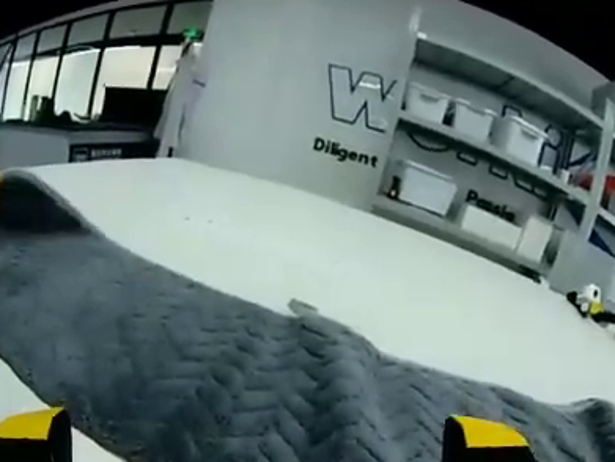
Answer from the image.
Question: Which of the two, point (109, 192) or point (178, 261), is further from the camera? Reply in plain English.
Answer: I think point (109, 192).

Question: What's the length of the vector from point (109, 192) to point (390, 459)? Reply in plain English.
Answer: Approximately 56.3 cm.

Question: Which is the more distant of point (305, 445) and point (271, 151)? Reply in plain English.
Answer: Point (271, 151) lies farther out.

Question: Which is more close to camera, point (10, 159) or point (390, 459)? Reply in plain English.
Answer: That's point (390, 459).

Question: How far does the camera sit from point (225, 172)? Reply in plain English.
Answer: It's roughly 104.8 cm from the lens.

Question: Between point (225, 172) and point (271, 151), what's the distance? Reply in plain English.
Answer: It's about 168.3 cm.

